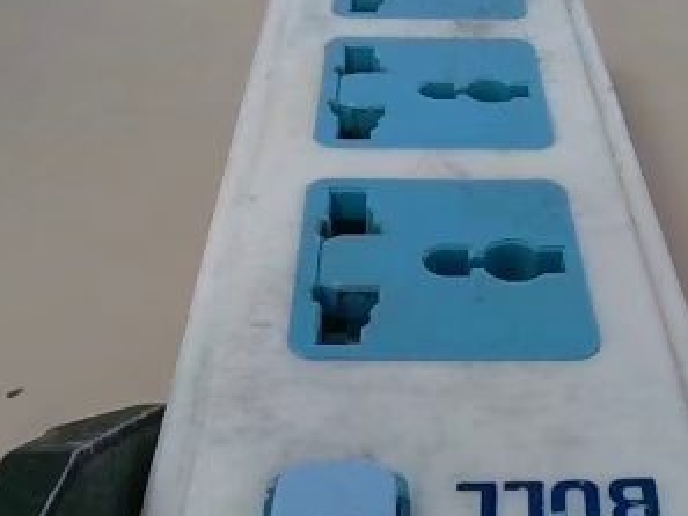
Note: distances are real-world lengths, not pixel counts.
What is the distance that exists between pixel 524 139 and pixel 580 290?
2.8 centimetres

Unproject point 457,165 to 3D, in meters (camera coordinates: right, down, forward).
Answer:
(0.014, -0.011, 0.111)

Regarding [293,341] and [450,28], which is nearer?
[293,341]

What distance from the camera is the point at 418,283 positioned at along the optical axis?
0.095 metres

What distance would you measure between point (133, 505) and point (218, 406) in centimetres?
1.2

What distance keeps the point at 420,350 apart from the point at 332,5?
0.076 meters

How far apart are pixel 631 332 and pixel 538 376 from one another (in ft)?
0.038

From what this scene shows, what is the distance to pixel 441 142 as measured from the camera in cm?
11.5

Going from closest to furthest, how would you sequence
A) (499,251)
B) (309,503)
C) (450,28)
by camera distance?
(309,503) < (499,251) < (450,28)

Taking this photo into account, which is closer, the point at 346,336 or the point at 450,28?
the point at 346,336

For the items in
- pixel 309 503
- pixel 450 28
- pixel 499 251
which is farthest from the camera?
pixel 450 28

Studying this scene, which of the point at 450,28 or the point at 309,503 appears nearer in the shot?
the point at 309,503

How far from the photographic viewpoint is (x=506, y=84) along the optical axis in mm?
125

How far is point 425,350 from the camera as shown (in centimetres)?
8.7

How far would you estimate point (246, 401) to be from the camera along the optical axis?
8.3cm

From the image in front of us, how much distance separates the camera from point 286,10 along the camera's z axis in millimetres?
146

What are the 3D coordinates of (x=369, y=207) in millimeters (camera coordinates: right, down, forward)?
(3, -6, 104)

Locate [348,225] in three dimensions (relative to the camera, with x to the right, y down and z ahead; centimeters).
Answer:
(0.1, -0.4, 10.8)

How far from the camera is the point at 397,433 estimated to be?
0.079 metres

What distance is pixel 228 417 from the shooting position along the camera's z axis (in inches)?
3.23

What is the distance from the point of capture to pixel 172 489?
0.251 feet

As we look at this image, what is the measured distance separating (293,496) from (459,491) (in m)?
0.014
